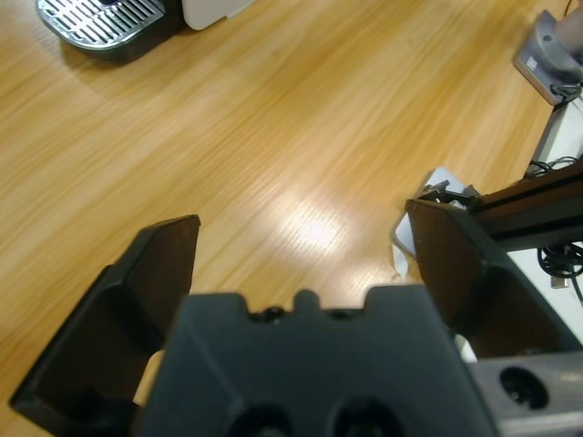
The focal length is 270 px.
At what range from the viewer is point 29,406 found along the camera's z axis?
1.92 inches

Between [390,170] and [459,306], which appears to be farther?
[390,170]

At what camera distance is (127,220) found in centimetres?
21.2

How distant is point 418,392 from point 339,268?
215 mm

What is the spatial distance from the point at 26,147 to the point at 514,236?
0.390 m

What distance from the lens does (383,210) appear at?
281 mm

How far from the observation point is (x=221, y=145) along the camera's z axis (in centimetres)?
24.6

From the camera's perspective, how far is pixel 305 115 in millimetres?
277

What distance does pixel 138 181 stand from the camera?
8.66 inches

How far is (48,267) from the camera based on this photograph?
0.631 feet

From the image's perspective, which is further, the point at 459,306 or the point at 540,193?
the point at 540,193

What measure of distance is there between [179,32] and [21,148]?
0.170 m

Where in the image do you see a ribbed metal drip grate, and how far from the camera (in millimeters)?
[101, 18], 211 millimeters

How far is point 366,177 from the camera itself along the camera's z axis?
283mm

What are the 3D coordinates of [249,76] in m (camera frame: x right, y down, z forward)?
(-0.048, -0.157, 0.266)

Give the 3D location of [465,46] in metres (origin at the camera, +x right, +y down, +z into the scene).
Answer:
(0.234, -0.263, 0.370)

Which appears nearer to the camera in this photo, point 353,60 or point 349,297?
point 349,297

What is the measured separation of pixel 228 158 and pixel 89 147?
0.352ft
